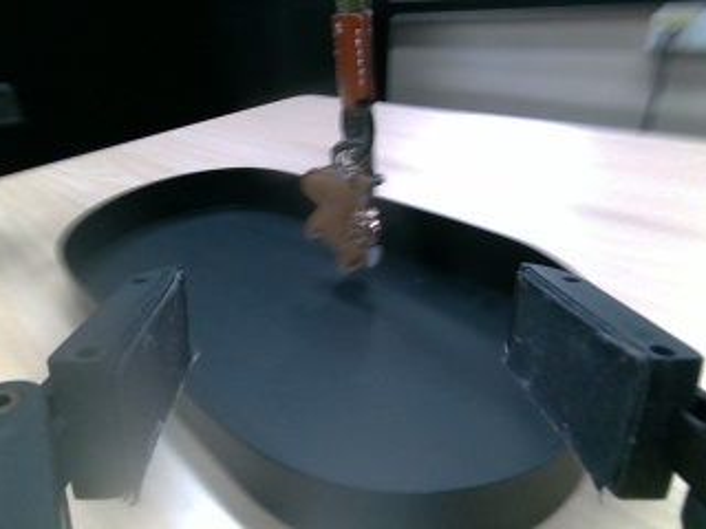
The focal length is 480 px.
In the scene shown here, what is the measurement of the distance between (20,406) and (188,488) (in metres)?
0.109

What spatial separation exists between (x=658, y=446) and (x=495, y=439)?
0.107 metres

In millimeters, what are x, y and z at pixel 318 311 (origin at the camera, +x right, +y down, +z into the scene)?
(-17, 23, 233)

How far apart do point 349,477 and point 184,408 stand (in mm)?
62

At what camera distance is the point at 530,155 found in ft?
1.388

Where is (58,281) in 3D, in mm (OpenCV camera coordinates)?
(-175, 10, 268)

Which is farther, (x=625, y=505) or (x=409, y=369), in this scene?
(x=409, y=369)

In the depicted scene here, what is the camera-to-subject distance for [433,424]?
0.569 ft

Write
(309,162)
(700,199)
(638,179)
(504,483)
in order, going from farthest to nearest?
(309,162)
(638,179)
(700,199)
(504,483)

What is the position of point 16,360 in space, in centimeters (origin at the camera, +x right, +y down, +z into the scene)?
(-15.7, 4.5, 20.9)

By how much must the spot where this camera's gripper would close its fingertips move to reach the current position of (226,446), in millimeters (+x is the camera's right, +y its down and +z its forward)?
(-38, 49, 35)

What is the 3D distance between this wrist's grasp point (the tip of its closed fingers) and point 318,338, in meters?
0.107

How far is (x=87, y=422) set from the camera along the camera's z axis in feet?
0.217

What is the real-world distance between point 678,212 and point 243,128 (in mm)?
424

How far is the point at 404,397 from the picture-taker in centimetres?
18.5

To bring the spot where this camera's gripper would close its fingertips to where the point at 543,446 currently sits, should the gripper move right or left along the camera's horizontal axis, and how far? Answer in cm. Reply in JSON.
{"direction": "right", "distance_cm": 6.5}

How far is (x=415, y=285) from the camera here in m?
0.250

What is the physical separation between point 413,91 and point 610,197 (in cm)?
147.4

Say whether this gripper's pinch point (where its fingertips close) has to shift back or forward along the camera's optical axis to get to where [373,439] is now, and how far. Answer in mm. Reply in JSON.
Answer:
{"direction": "forward", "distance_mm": 56}

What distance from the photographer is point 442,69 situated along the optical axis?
1.593 metres

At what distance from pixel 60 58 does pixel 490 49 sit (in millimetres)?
1196

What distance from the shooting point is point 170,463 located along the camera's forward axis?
161mm

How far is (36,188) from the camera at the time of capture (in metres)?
0.408

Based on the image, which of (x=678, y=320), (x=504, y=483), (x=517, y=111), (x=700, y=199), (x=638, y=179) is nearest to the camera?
(x=504, y=483)

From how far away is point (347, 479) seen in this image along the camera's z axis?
0.508 ft

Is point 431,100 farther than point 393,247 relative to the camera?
Yes

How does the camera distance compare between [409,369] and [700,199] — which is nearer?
[409,369]
